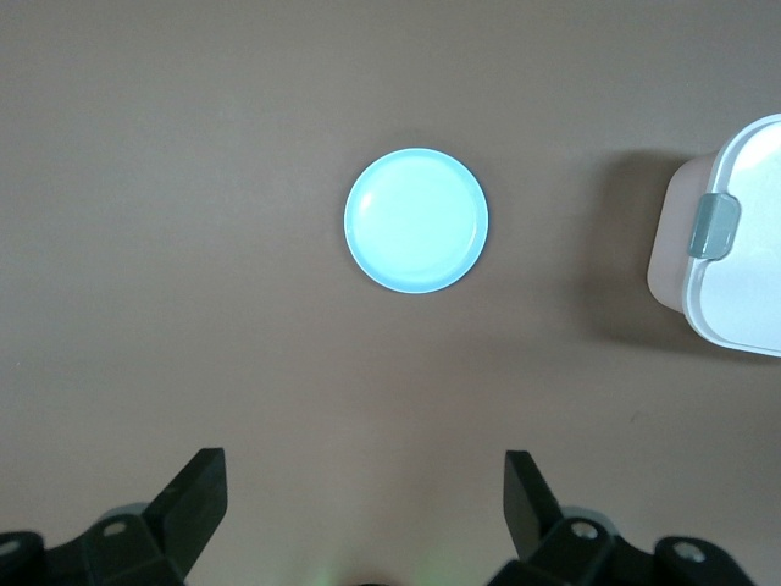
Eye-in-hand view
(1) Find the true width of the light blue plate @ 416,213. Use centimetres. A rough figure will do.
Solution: Roughly 19 centimetres.
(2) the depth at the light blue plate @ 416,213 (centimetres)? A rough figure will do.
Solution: Roughly 62 centimetres.
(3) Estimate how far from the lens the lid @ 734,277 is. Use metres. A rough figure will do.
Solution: Roughly 0.48 metres.
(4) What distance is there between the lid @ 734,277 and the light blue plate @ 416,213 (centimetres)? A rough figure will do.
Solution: Roughly 36 centimetres.
